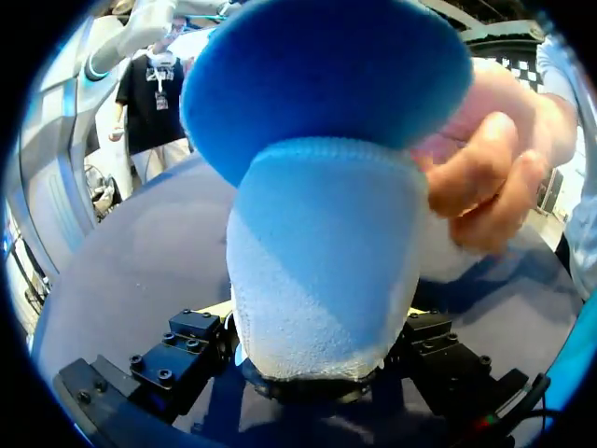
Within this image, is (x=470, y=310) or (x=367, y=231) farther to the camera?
(x=470, y=310)

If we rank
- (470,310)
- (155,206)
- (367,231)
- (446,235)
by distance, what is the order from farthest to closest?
(155,206) → (446,235) → (470,310) → (367,231)

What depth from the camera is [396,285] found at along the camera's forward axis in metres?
0.051

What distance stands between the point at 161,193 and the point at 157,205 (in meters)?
0.056

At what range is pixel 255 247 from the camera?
2.04 inches

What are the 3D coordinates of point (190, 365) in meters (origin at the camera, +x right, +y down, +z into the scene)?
(-0.040, 0.045, 0.044)

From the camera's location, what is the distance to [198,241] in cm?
19.3

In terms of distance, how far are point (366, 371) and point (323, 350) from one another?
19 mm

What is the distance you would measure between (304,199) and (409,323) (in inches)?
2.61

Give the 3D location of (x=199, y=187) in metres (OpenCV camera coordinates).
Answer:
(-0.205, -0.077, 0.311)

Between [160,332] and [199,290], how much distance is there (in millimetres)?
52

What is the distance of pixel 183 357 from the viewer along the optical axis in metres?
0.047

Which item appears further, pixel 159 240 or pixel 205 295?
pixel 159 240

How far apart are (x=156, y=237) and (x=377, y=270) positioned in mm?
259

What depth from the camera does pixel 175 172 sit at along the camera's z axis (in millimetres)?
396

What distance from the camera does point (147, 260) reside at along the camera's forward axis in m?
0.160

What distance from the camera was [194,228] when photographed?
21.1 cm

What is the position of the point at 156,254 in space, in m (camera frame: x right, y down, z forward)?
(-0.176, 0.028, 0.170)

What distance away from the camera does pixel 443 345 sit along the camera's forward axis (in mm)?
54

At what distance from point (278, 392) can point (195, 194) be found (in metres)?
0.322

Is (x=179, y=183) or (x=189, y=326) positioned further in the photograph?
(x=179, y=183)

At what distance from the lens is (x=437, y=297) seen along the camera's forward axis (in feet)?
0.457

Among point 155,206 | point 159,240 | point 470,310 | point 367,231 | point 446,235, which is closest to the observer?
point 367,231
